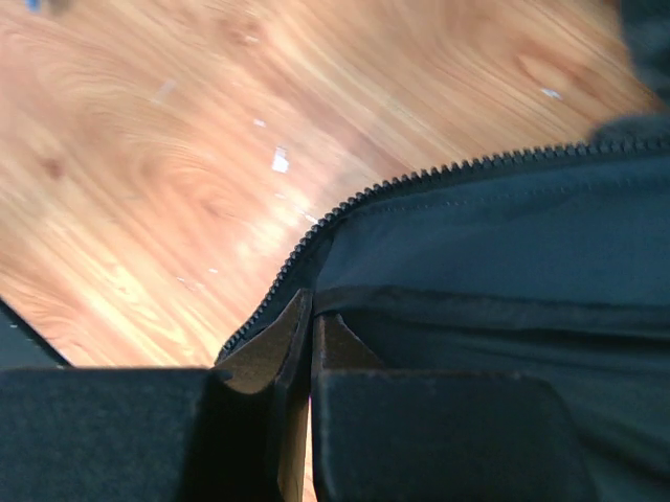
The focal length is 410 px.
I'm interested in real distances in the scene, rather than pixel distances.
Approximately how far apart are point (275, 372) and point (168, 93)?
25.0cm

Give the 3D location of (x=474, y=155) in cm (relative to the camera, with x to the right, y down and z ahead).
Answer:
(8.2, -5.4, 23.4)

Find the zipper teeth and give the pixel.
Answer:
(419, 178)

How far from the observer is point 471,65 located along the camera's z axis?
0.748 feet

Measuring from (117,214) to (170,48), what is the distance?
4.69 inches

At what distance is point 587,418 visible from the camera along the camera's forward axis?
22.8 centimetres

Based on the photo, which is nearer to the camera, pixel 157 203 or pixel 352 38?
pixel 352 38

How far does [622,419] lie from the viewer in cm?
22.4

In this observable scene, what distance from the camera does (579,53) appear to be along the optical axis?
21.6 cm

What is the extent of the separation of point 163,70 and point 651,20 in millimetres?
281

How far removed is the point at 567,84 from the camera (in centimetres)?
21.9

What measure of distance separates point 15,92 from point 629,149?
0.401 m

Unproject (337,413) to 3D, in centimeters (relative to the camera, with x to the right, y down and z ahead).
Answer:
(0.0, 1.3, 3.1)

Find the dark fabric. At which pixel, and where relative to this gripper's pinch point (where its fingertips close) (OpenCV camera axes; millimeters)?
(503, 241), offset (99, -24, 70)

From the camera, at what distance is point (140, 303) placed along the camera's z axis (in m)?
0.293

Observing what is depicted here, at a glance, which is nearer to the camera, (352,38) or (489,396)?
(489,396)

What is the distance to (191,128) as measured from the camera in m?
0.268

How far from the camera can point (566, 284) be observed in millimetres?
218
